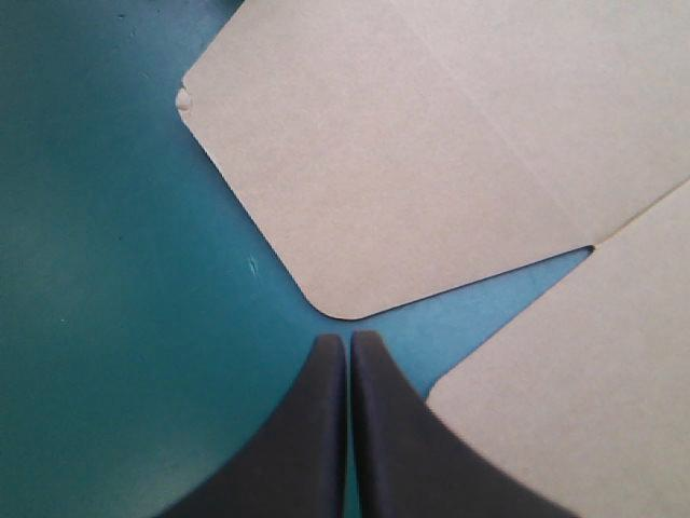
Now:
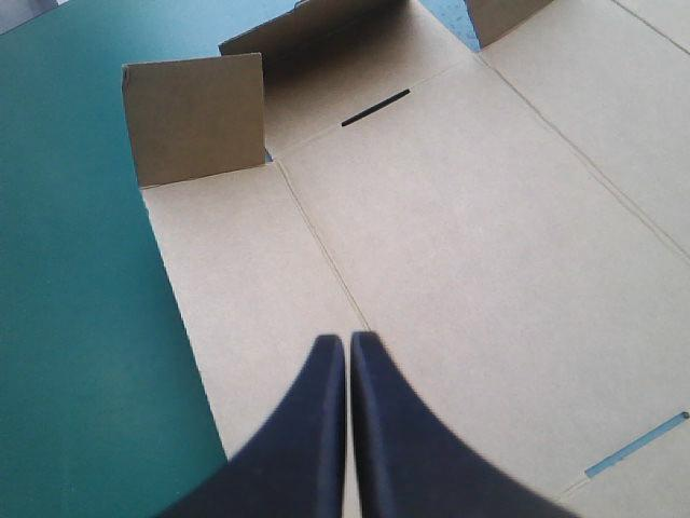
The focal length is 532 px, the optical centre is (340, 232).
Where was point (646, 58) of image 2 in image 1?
out of view
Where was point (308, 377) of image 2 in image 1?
on the gripper
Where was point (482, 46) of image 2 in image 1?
out of view
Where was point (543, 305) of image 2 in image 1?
[482, 83]
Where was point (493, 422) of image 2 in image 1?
[405, 237]
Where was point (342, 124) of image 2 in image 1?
out of view
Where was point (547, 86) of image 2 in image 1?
out of view
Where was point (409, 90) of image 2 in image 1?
out of view
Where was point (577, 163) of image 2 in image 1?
out of view
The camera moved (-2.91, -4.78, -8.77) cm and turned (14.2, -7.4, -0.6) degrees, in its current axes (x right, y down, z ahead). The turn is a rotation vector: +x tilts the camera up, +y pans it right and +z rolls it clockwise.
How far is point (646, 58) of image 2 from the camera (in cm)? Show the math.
Same point in image 1: out of view, so can't triangulate
Depth by eye: about 38.1 cm
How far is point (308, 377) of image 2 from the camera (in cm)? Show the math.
Same point in image 1: it moves with the camera, so can't triangulate
Depth by eye: about 9.5 cm
